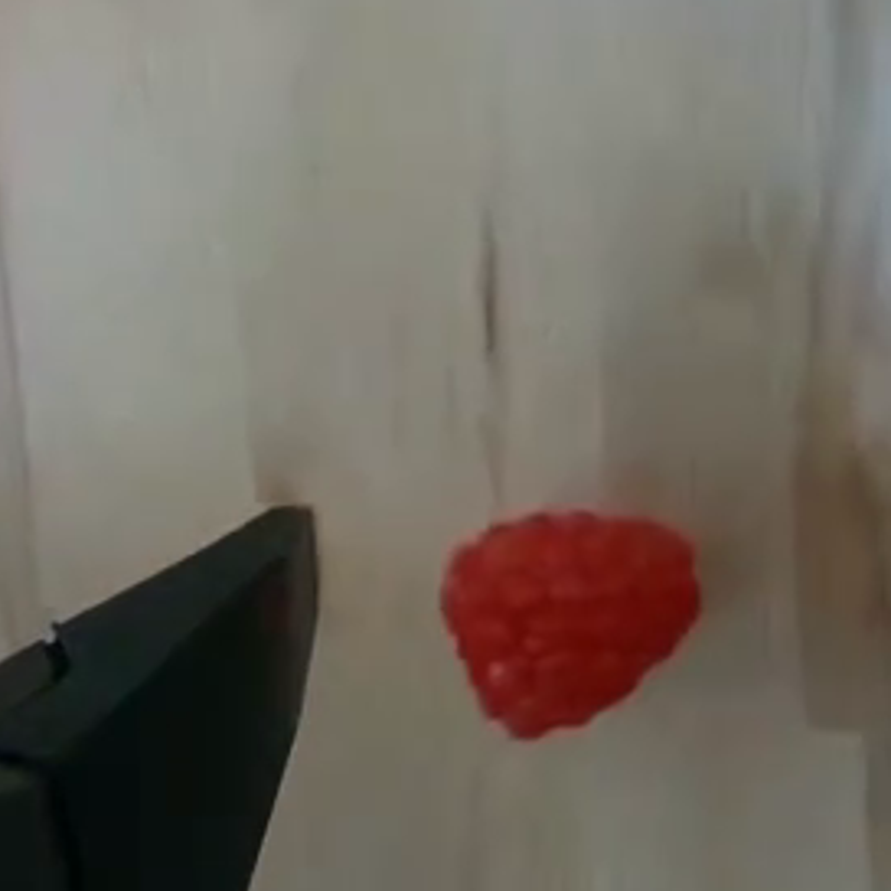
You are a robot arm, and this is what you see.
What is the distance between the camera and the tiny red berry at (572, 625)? 12.2 centimeters
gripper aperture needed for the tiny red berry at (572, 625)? 3.0 centimeters
